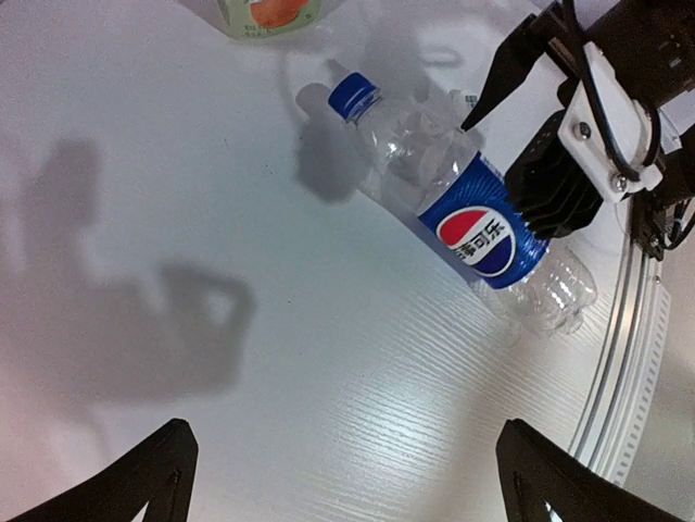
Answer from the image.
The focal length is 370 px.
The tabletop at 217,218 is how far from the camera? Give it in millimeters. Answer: about 225 mm
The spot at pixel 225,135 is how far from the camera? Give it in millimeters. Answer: about 236 mm
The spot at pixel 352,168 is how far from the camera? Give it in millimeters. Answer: about 255 mm
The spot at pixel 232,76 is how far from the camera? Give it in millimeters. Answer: about 247 mm
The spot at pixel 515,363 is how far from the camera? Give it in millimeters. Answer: about 261 mm
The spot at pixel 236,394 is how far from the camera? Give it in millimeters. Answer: about 207 mm
